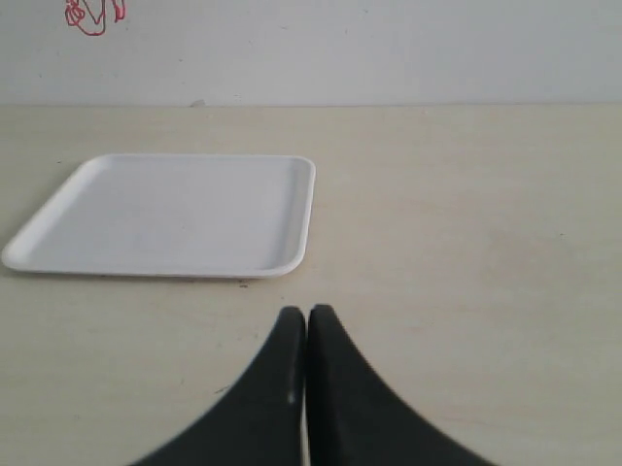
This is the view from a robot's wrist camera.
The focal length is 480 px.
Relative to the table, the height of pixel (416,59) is 6.2 centimetres.
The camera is 27.4 centimetres above the table.
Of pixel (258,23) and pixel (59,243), pixel (59,243) is lower.
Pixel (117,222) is 0.0 centimetres above the table.
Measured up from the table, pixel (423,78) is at 3.6 centimetres.
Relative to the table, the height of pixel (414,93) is 1.6 centimetres.
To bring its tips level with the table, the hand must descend 17.7 centimetres.
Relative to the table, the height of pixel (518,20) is 10.7 centimetres.
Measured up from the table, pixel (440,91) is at 1.9 centimetres.
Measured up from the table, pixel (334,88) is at 2.4 centimetres.
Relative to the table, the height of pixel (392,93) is 1.6 centimetres.
